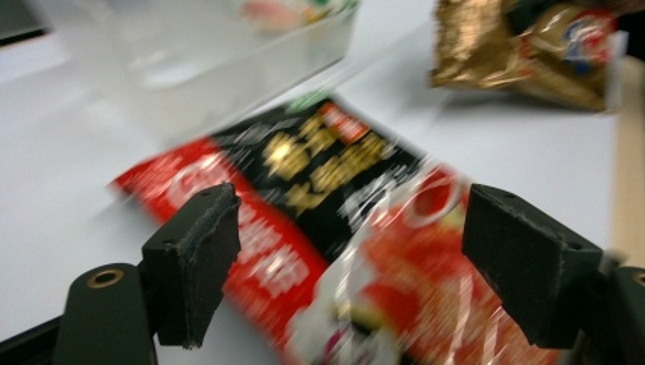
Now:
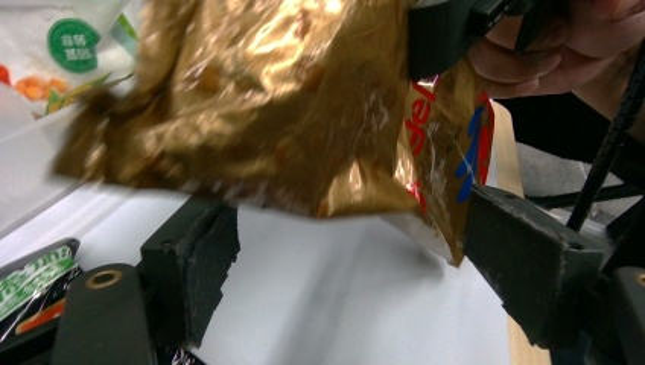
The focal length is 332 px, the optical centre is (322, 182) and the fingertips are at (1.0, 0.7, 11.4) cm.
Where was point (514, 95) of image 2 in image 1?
[624, 11]
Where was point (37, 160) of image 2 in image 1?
[290, 58]
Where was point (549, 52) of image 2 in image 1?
out of view
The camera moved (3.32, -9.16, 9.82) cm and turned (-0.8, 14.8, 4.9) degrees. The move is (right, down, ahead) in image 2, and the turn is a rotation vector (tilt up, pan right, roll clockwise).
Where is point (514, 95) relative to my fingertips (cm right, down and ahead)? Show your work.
Same point in image 1: (624, 11)
Lens distortion: small
Without the rotation = (624, 11) rotated by (0.8, -14.8, -4.9) degrees = (484, 16)
Parallax in y = 16 − 95 = -79 px
Pixels from centre = 16 − 182 = -166 px
Depth = (focal length × move down − pixels from centre × move ahead) ÷ parallax = (332 × (-9.16) − (-166) × 9.82) ÷ (-79) = (-3041.12 − (-1630.12)) ÷ (-79) = -1411 ÷ (-79) = 17.9 cm
Right of the camera ≈ 10.5 cm
Down from the camera ≈ -4.8 cm
From the fingertips = (right, down, depth) − fingertips = (10.5, -4.8, 17.9) − (1.0, 0.7, 11.4) = (9.5, -5.5, 6.5) cm
Would closing now pinch that exact spot? no
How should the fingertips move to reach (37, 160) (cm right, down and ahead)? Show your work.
Same point in image 1: (290, 58)
Lens distortion: small
Without the rotation = (290, 58) rotated by (0.8, -14.8, -4.9) degrees = (187, 52)
Parallax in x = 187 − 37 = 150 px
Pixels from centre = 187 − 322 = -135 px
Depth = (focal length × move right − pixels from centre × move ahead) ÷ parallax = (332 × 3.32 − (-135) × 9.82) ÷ 150 = (1102.24 − (-1325.7)) ÷ 150 = 2427.94 ÷ 150 = 16.2 cm
Right of the camera ≈ -14.1 cm
Down from the camera ≈ -1.1 cm
From the fingertips = (right, down, depth) − fingertips = (-14.1, -1.1, 16.2) − (1.0, 0.7, 11.4) = (-15.1, -1.8, 4.8) cm
Would closing now pinch that exact spot? no
